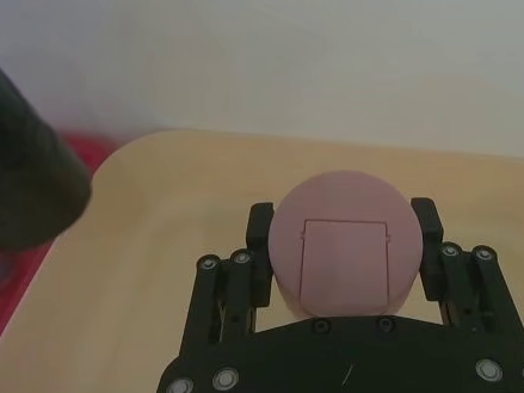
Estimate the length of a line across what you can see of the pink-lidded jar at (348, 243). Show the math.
Actual size ≈ 4.9 cm
Opposite edges: (269, 243), (421, 243)
Apparent size = 421 − 269 = 152 px
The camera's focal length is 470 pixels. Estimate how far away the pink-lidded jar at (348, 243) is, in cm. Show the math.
Distance from the camera = focal length × actual size / apparent size = 470 × 4.9 / 152 = 15.2 cm
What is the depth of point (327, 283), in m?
0.14
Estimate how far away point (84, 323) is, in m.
0.31
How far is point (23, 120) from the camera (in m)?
0.15
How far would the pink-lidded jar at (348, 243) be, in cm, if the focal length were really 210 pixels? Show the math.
Distance from the camera = focal length × actual size / apparent size = 210 × 4.9 / 152 = 6.8 cm
